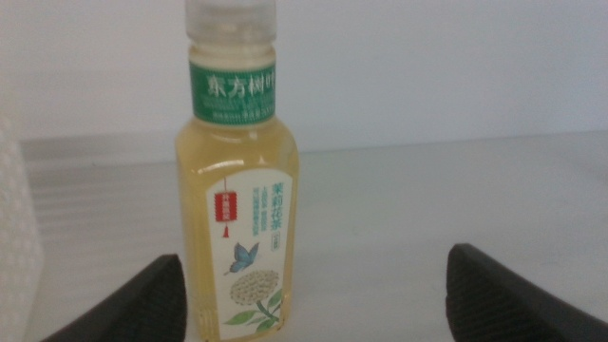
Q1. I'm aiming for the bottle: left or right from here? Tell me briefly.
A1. It's left for the bottle.

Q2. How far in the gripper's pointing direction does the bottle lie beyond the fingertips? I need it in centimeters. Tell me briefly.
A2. 9.9 centimeters along the approach axis.

